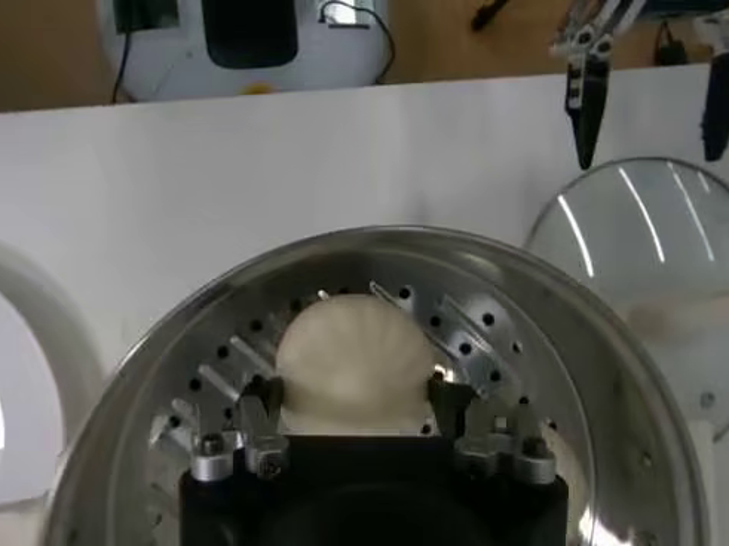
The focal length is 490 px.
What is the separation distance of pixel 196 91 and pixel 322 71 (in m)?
0.250

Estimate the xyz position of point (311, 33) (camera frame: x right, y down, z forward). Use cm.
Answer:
(-10.8, -47.9, 96.5)

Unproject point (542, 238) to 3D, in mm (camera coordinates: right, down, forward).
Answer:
(163, -32, 457)

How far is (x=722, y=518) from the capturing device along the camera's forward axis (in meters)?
0.493

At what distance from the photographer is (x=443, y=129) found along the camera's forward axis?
17.40 inches

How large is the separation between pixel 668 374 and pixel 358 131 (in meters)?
0.374

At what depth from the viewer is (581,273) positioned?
46.5 cm

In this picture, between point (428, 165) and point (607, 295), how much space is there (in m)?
0.210

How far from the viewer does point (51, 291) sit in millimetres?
367

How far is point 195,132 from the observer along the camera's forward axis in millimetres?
395

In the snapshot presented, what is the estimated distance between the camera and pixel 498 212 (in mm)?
450

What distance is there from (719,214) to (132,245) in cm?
54.6

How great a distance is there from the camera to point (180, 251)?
1.277 ft

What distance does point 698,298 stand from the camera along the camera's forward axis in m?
0.487

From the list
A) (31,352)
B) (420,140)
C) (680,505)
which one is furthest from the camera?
(420,140)

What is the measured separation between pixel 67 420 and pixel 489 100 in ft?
1.481

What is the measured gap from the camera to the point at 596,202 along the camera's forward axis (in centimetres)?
46.9

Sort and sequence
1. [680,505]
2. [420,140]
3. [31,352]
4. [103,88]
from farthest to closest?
[103,88] → [420,140] → [31,352] → [680,505]

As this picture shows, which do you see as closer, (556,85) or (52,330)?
(52,330)

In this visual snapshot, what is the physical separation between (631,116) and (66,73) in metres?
1.070

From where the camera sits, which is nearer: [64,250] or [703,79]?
[64,250]

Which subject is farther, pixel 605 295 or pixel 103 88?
pixel 103 88

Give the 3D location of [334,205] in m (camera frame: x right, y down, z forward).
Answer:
(-0.026, -0.058, 0.418)
